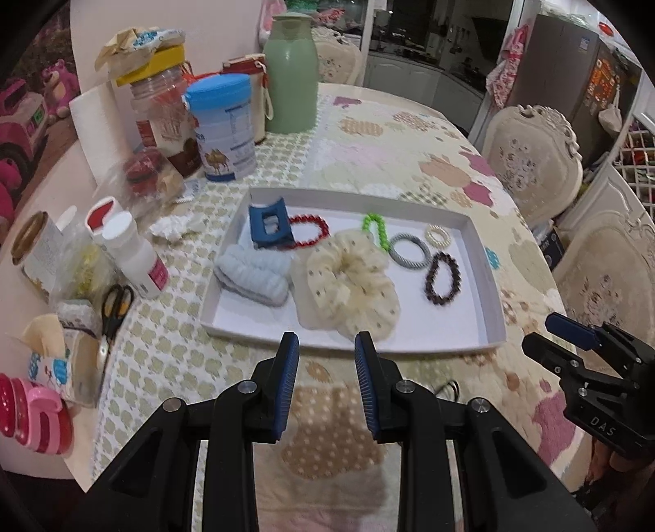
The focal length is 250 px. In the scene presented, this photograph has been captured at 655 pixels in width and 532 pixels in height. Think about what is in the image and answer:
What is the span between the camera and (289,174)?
402mm

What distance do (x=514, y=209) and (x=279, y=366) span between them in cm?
57.3

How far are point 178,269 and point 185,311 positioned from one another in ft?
0.204

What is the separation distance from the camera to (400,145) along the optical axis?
1.646ft

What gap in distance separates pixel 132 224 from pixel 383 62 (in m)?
3.364

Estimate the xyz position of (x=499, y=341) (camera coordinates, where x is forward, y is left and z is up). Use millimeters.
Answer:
(241, -204, -78)

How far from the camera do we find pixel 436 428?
5.7cm

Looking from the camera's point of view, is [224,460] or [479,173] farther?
[479,173]

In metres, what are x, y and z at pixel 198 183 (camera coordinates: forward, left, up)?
(0.381, 0.228, 0.162)

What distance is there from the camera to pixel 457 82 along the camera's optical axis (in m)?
1.903

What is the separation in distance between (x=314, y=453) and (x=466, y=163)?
25.26 inches

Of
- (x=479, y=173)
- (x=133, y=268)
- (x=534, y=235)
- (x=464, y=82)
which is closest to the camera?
(x=133, y=268)

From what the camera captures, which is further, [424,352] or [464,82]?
[464,82]

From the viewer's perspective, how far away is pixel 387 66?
2.250m

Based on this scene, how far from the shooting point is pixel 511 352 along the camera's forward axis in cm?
25.7

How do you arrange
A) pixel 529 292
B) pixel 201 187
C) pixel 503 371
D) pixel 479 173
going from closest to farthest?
pixel 503 371 < pixel 529 292 < pixel 201 187 < pixel 479 173

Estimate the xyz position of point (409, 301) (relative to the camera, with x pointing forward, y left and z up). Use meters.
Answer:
(0.285, -0.096, -0.031)

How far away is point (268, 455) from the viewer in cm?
18.6

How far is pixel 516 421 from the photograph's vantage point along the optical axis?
205 mm

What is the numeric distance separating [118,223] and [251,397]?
9.34 inches

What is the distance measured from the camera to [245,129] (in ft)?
1.084

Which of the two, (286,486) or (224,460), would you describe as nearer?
(224,460)

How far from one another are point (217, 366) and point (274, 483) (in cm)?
13.2
